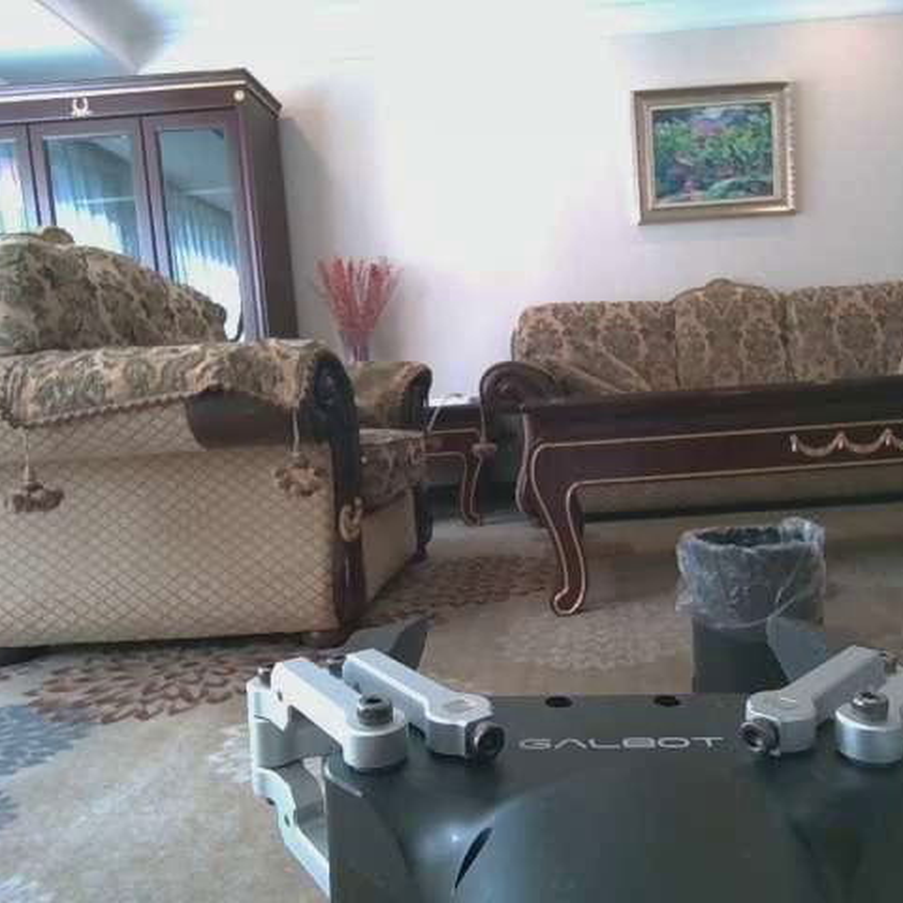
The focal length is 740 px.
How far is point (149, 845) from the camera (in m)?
0.89
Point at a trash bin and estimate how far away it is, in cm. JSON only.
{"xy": [745, 574], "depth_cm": 113.2}
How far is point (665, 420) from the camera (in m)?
1.67
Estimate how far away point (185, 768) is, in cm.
108.5
